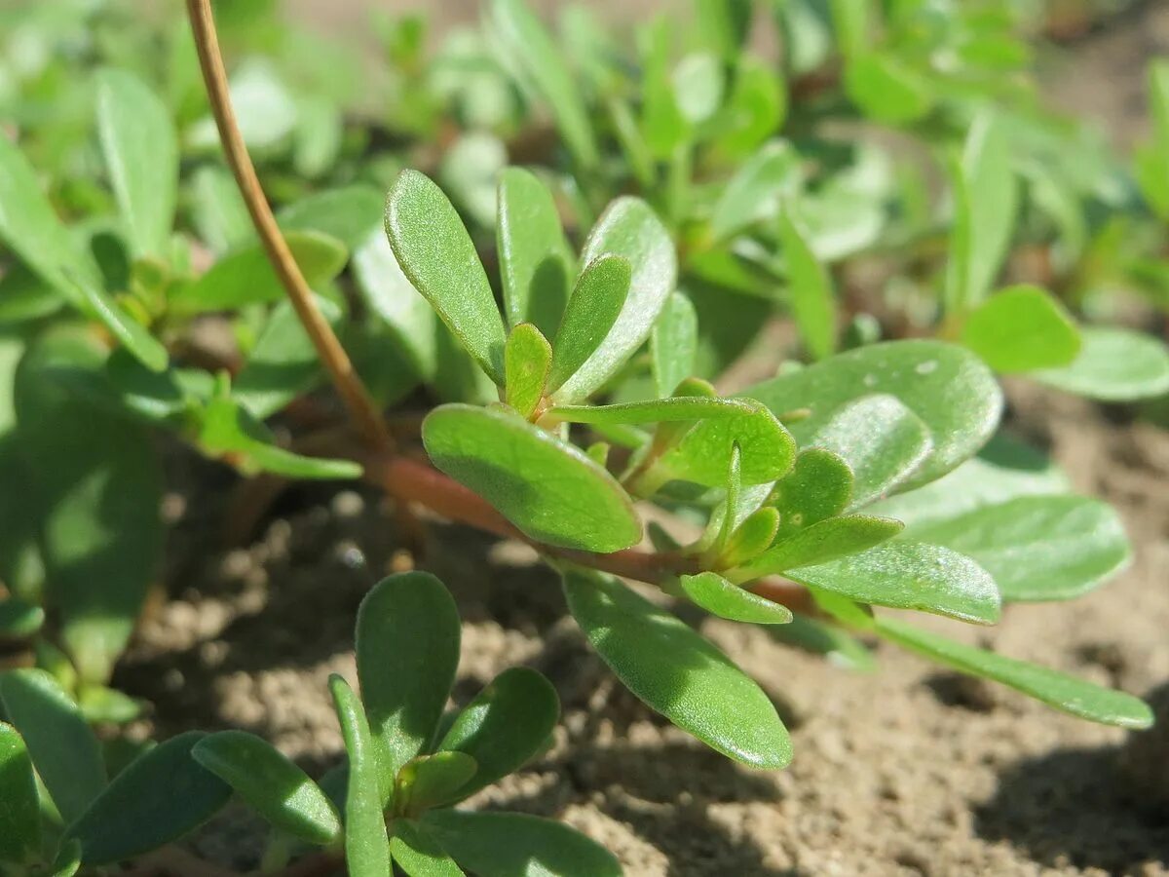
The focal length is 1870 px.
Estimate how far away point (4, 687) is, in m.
0.14
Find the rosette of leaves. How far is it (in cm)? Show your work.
Position in the image: (736, 469)
Edge pixels: (392, 247), (1146, 708)
Apparent size = √((1146 - 392)² + (708 - 247)²) = 884 px
Actual size ≈ 6.2 cm
Distance = focal length · actual size / apparent size = 1870 · 6.2 / 884 = 13.1 cm
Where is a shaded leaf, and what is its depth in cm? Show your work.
Position in the image: (1024, 677)
Edge pixels: (877, 626), (1150, 721)
Apparent size = √((1150 - 877)² + (721 - 626)²) = 289 px
Actual size ≈ 2.1 cm
Distance = focal length · actual size / apparent size = 1870 · 2.1 / 289 = 13.6 cm
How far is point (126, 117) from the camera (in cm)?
16.0
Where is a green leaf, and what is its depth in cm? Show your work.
Position in the image: (90, 505)
Edge pixels: (58, 333), (107, 677)
Apparent size = √((107 - 58)² + (677 - 333)²) = 347 px
Actual size ≈ 2.9 cm
Distance = focal length · actual size / apparent size = 1870 · 2.9 / 347 = 15.6 cm
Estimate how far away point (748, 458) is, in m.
0.13
